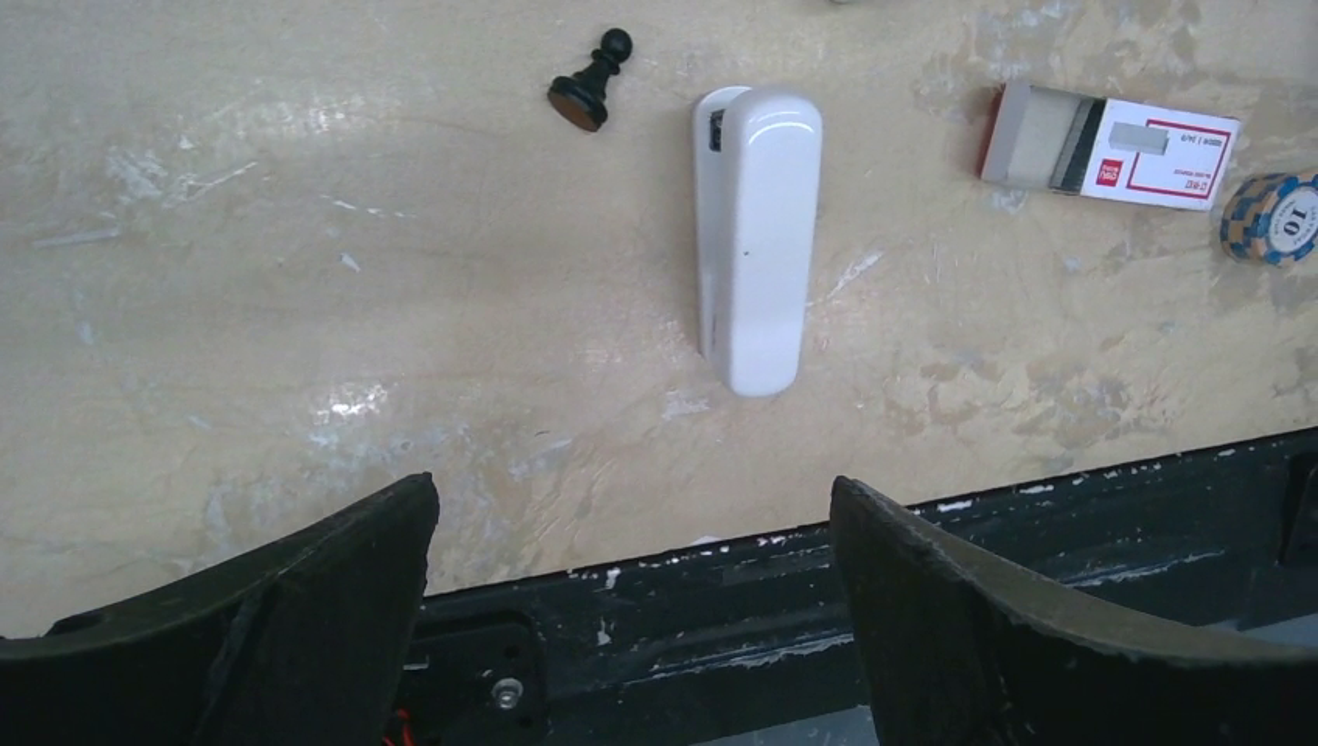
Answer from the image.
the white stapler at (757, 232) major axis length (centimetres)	10.3
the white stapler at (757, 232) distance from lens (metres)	0.209
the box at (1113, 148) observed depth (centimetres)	26.2
